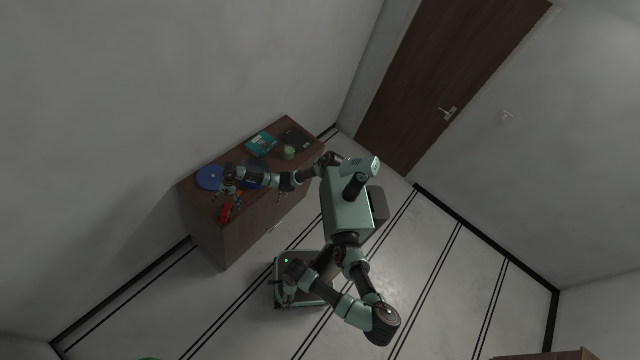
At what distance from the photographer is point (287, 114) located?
233.8 centimetres

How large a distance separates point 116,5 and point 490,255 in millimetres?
3572

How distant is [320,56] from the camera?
2.146m

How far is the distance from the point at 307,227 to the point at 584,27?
2452 millimetres

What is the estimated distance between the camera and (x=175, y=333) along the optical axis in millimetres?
2010

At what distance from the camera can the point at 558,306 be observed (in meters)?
2.804

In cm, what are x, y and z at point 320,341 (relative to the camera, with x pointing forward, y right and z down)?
(220.5, 0.4, 125.6)

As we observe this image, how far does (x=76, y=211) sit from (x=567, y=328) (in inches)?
147.76

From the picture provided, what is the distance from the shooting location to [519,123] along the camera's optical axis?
2.287 metres

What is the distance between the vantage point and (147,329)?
1984 mm

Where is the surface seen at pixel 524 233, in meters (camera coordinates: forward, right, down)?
(2.808, 2.026, 0.530)

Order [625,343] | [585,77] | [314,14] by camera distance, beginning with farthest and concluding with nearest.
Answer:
[625,343] > [585,77] > [314,14]

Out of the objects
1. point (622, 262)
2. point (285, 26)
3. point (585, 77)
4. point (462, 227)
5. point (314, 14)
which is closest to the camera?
point (285, 26)

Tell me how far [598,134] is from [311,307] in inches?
96.72

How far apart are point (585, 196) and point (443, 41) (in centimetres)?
170.0

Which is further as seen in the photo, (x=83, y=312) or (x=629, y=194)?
(x=629, y=194)

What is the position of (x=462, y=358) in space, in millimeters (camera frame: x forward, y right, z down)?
(2393, 1203, 1507)

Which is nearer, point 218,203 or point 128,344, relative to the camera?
point 218,203

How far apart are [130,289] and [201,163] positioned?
3.766 feet

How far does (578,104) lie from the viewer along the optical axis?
199.2cm

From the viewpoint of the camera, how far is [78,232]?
1376 mm

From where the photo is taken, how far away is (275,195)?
2.005 m
